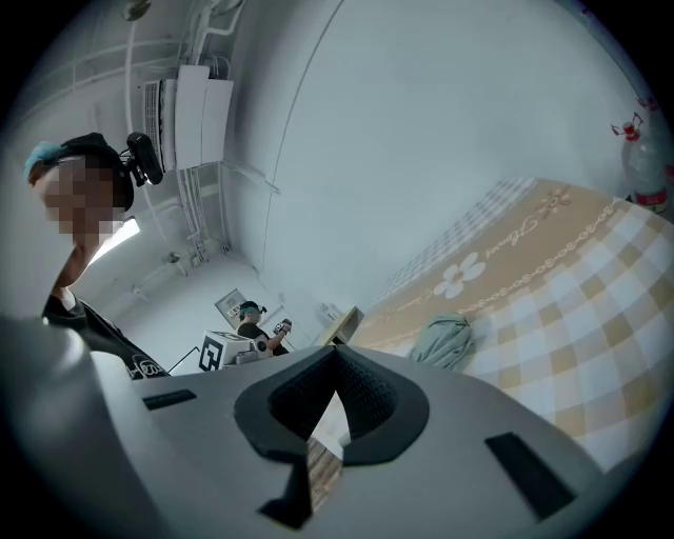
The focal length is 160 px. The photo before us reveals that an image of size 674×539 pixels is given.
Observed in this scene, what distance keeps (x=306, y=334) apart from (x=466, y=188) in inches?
93.22

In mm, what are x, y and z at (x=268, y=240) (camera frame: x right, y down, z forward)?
(-779, -277, 1685)

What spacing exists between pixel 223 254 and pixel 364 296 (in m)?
2.47

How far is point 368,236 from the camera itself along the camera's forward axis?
1.05 metres

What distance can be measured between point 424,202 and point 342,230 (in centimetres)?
56.9

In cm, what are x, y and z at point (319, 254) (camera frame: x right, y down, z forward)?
(-15.5, -9.5, 135.4)

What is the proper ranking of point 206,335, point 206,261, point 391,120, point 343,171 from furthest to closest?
point 206,261
point 343,171
point 391,120
point 206,335

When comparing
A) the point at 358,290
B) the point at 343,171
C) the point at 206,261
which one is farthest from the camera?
the point at 206,261

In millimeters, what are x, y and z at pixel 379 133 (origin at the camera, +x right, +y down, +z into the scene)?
(229, -723, 707)

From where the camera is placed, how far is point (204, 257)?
7.067 ft

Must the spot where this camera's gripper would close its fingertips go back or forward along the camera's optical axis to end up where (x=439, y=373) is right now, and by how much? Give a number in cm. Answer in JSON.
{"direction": "back", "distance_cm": 4.5}

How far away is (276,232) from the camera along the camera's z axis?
5.025ft

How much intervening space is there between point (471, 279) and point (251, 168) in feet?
6.03

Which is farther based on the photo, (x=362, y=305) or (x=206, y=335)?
(x=362, y=305)

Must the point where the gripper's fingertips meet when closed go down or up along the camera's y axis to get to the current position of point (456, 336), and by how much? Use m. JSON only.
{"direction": "down", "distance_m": 0.062}

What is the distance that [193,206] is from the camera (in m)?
1.53

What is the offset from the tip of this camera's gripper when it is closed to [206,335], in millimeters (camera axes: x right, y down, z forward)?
(-187, 51, 79)

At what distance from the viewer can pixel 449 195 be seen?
0.69 m

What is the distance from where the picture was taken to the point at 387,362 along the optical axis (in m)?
0.08

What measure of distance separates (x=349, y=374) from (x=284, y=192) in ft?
4.62

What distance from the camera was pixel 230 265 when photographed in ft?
7.58

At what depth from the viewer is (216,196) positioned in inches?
66.64

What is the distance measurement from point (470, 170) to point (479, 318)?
0.77 m

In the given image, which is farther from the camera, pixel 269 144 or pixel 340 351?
pixel 269 144

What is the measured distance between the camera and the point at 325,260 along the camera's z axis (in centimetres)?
135.0

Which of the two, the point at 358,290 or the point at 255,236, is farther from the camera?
the point at 255,236

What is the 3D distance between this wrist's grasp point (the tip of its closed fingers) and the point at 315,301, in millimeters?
1685
